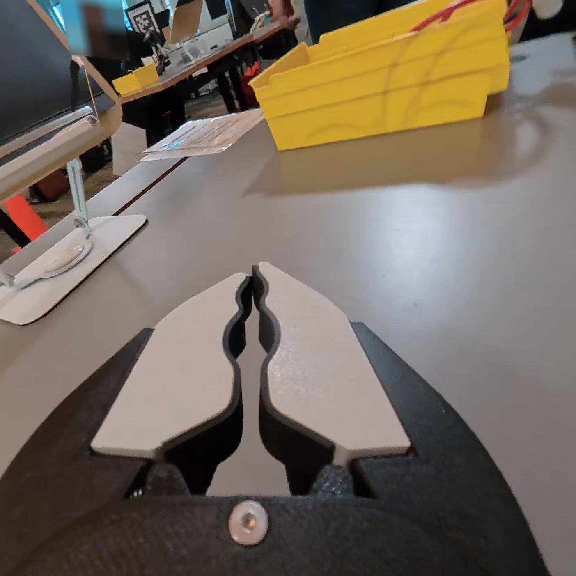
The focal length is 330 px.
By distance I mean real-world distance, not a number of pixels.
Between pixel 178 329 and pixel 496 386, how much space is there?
166 mm

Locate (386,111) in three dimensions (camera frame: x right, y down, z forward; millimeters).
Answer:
(118, -217, 431)

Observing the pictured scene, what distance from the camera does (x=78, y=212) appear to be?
1.558 ft

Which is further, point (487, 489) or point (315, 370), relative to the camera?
point (315, 370)

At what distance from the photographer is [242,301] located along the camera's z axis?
114 mm

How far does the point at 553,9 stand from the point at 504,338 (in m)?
0.45

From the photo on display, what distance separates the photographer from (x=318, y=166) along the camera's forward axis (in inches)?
17.45

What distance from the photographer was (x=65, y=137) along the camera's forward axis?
0.35m

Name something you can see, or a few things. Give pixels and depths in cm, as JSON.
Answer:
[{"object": "bin", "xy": [385, 91], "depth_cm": 41.4}, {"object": "grey table", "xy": [415, 287], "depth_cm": 24.3}, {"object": "white stand", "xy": [60, 270], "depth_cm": 41.6}]

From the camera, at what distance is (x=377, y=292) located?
24.8 cm

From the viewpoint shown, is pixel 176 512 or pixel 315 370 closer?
pixel 176 512

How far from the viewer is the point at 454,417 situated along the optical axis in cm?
7.3

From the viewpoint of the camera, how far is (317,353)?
8.7cm

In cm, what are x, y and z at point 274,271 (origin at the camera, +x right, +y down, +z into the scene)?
(-0.6, -0.6, 12.3)

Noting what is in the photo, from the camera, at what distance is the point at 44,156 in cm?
32.6

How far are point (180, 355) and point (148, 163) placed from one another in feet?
2.50

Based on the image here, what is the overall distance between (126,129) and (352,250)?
2.73m
